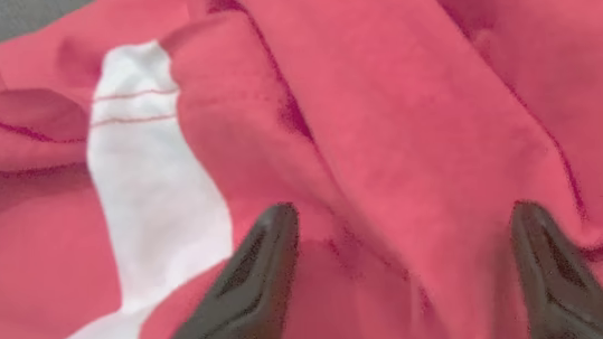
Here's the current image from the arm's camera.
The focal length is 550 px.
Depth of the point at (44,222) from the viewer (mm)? Looks like 163 millimeters.
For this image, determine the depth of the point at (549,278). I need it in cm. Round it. Roughly 8 centimeters.
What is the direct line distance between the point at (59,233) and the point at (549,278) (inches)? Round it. The distance is about 5 inches.
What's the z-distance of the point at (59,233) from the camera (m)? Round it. 0.16 meters or so.
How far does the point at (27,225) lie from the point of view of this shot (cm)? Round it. About 16 centimeters from the camera.
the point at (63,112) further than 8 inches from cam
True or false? false
